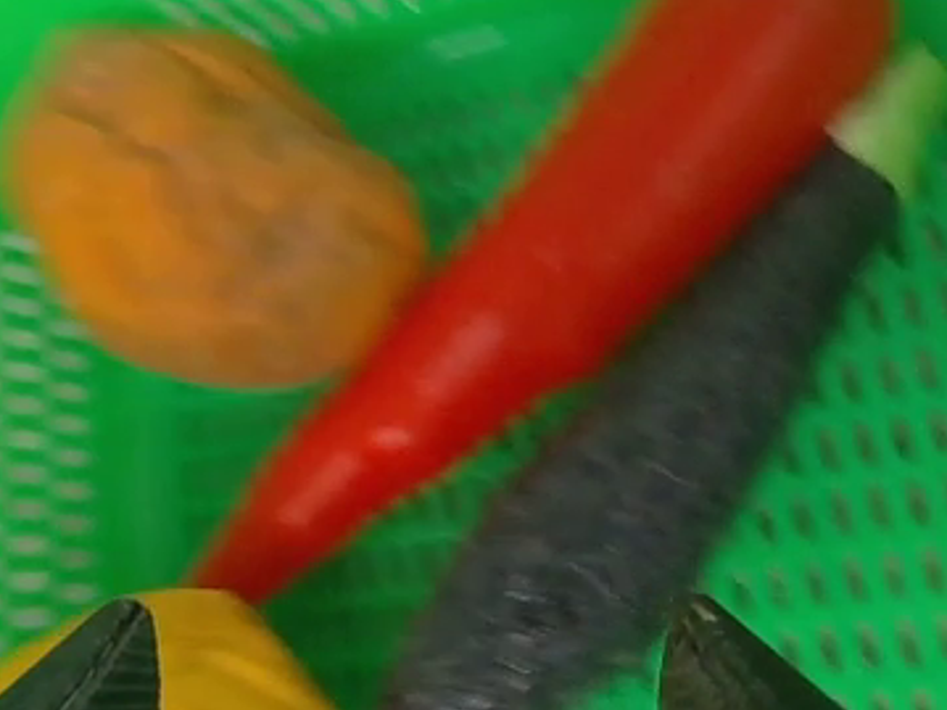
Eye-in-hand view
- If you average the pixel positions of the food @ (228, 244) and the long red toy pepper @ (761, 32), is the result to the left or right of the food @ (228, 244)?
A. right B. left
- A
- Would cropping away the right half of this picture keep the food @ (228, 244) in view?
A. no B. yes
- B
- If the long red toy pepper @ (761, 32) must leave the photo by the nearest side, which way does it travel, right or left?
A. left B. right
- B
